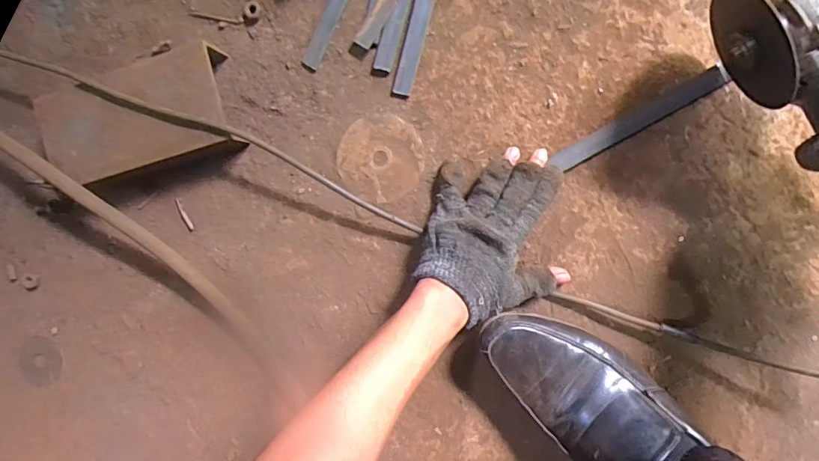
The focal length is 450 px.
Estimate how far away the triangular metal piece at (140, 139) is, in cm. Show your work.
Edge pixels: (33, 100), (227, 56)
Actual span ≈ 21.2 cm
Span in the image = √((227 − 33)² + (100 − 56)²) = 199 px
Distance from the camera = focal length × actual span / span in the image = 450 × 21.2 / 199 = 47.9 cm
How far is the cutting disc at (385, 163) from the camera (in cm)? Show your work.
Edge pixels: (384, 113), (384, 204)
Actual span ≈ 9.4 cm
Span in the image = 204 − 113 = 91 px
Distance from the camera = focal length × actual span / span in the image = 450 × 9.4 / 91 = 46.5 cm
